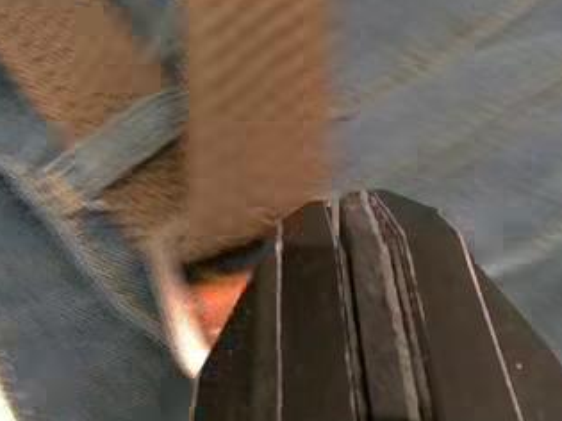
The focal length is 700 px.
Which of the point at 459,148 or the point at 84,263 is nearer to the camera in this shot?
the point at 84,263

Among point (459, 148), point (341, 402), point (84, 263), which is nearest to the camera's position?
point (341, 402)

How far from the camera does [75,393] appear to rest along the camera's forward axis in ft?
0.471

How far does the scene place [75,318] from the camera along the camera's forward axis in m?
0.152

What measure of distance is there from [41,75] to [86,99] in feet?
0.046

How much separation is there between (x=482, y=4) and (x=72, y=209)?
0.143 meters

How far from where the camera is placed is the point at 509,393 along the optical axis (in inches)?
2.43

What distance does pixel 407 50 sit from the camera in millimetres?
212

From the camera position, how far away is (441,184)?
181 millimetres

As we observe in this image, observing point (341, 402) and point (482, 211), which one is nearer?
point (341, 402)

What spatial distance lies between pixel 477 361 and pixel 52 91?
131 mm

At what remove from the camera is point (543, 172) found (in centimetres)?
18.1

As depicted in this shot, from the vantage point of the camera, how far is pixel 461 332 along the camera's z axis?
66 mm

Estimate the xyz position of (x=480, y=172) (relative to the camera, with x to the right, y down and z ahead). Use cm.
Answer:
(5.1, -1.0, 18.2)

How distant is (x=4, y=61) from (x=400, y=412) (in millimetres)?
151

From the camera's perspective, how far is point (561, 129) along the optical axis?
0.188 metres

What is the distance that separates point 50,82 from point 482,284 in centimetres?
12.6

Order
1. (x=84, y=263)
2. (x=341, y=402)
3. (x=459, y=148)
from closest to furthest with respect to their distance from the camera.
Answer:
(x=341, y=402) → (x=84, y=263) → (x=459, y=148)

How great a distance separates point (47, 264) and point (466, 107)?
11.6cm

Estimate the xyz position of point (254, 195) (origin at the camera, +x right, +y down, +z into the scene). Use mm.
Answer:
(-4, -2, 111)

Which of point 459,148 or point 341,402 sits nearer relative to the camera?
point 341,402

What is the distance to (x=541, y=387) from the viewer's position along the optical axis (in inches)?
2.48

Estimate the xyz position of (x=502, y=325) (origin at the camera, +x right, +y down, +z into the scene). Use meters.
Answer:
(0.021, 0.011, 0.068)
